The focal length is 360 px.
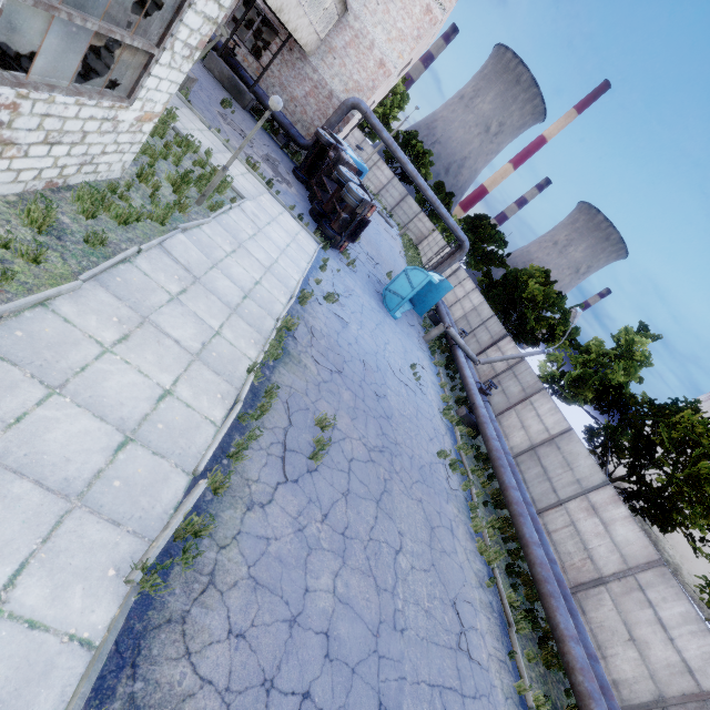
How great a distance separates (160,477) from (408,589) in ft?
17.5

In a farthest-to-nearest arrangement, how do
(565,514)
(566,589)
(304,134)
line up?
(304,134), (565,514), (566,589)

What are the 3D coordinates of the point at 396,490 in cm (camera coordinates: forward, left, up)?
(890, -104, -341)

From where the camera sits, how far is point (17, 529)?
338 centimetres

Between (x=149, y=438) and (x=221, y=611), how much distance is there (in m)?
2.37

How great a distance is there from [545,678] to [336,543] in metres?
7.58

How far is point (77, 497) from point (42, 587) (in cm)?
85

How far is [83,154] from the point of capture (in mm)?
6184

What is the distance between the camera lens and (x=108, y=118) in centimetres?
596

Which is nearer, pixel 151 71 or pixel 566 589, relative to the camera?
pixel 151 71

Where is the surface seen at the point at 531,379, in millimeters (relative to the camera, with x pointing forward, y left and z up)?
(19141, -9540, -1346)

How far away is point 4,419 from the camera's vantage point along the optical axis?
12.5ft

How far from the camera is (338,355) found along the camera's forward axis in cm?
1084

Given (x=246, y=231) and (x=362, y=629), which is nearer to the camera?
(x=362, y=629)

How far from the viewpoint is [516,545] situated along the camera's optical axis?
42.3 feet

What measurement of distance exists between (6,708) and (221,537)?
7.44ft

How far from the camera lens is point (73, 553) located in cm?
359

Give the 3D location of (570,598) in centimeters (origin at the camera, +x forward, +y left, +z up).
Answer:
(1009, -614, -692)

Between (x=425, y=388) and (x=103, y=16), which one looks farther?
(x=425, y=388)

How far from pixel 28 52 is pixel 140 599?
9.43 metres

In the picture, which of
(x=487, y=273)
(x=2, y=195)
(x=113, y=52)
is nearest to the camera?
(x=2, y=195)

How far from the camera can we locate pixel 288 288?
434 inches

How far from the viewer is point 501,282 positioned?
106ft
